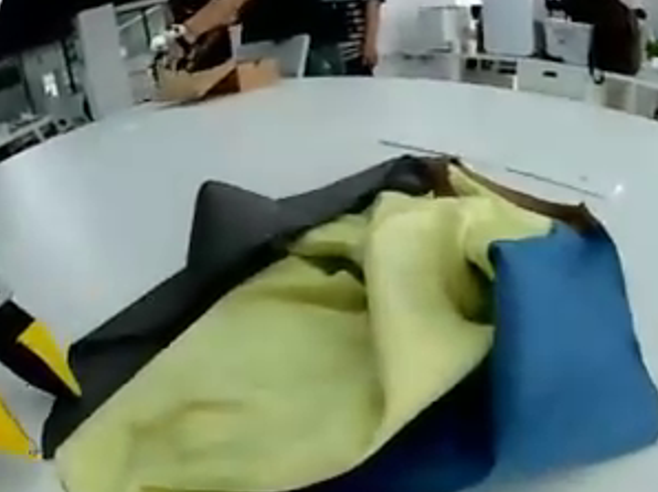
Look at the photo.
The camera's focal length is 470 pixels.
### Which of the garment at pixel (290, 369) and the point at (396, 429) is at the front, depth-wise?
the point at (396, 429)

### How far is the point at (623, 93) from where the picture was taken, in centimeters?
215.7 centimeters

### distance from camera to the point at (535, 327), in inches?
6.6 inches

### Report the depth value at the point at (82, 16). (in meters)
4.614 meters

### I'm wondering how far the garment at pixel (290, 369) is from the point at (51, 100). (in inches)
244.6 inches

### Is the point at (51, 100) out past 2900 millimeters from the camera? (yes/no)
yes

